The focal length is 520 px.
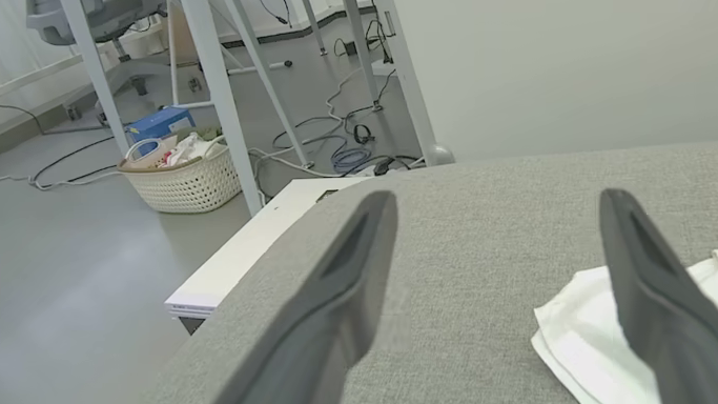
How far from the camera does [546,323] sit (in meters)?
0.239

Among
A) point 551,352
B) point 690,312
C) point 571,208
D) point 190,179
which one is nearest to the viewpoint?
point 690,312

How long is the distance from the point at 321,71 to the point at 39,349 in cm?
157.9

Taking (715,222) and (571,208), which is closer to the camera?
(715,222)

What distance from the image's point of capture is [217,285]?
818 mm

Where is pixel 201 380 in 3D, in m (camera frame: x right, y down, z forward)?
(-0.096, 0.112, 0.356)

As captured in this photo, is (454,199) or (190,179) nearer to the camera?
(454,199)

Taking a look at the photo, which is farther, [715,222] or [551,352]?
[715,222]

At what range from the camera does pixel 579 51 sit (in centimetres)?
58.6

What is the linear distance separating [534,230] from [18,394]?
1.092 meters

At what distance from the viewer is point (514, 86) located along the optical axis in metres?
0.661

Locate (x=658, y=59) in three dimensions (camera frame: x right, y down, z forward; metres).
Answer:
(0.353, -0.170, 0.544)

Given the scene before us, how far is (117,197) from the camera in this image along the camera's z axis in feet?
5.895

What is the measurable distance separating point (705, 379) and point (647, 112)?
2.070ft

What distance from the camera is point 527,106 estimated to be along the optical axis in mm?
669

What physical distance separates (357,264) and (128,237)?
1533 millimetres

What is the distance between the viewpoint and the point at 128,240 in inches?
58.63

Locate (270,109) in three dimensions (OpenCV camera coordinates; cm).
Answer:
(-33.1, -35.8, 207.6)

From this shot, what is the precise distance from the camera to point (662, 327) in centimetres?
7.0

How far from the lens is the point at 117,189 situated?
186.7cm

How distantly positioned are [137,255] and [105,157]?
985 millimetres

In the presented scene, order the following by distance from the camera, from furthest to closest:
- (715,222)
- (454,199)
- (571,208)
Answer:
(454,199) > (571,208) > (715,222)

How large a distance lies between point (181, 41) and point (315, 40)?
0.692m
